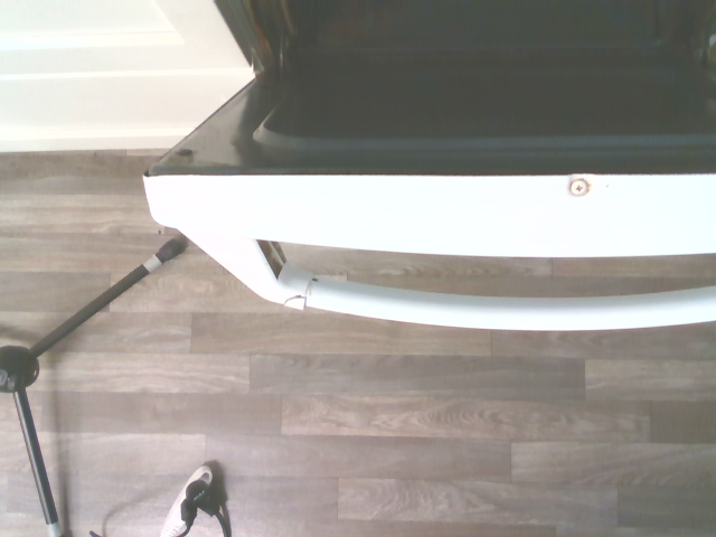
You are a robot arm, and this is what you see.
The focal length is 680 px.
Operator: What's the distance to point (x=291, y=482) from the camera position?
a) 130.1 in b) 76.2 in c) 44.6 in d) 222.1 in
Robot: c
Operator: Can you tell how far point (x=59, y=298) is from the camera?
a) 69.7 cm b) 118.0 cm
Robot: b
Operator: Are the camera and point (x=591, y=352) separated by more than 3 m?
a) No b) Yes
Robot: a
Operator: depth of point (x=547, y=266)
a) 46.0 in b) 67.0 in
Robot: a
